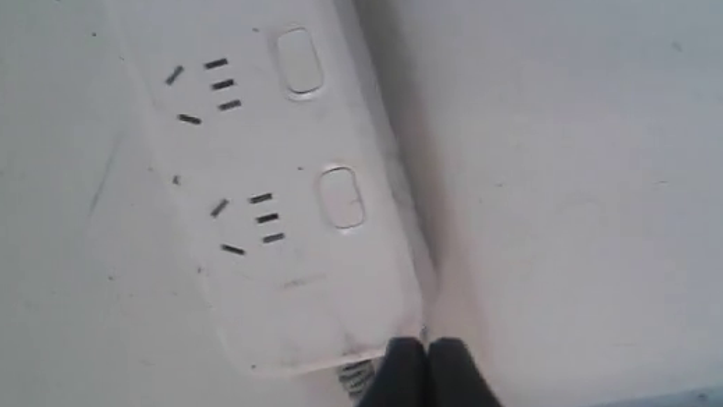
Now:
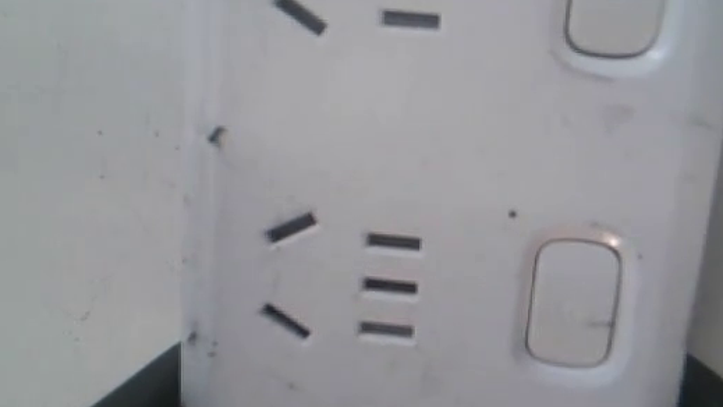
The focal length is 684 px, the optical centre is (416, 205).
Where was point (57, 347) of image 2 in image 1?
out of view
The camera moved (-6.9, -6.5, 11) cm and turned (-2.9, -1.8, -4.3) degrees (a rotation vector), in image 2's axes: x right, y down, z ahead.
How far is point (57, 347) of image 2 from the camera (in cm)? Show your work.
Match in image 1: out of view, so can't triangulate
Estimated depth: about 16.2 cm
